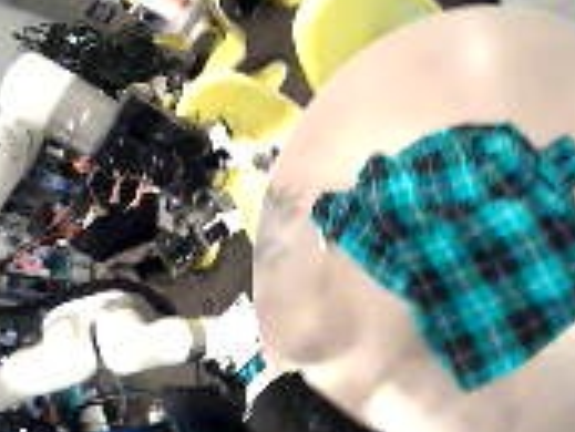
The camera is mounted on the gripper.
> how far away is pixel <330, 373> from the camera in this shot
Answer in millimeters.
357 millimeters
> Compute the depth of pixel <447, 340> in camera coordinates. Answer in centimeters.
22.9 centimeters
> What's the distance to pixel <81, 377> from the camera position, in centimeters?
29.0 centimeters
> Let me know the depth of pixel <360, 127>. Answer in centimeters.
44.5 centimeters
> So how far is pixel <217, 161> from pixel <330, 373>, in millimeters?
365 millimeters
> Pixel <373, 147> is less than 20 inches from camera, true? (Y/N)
Y
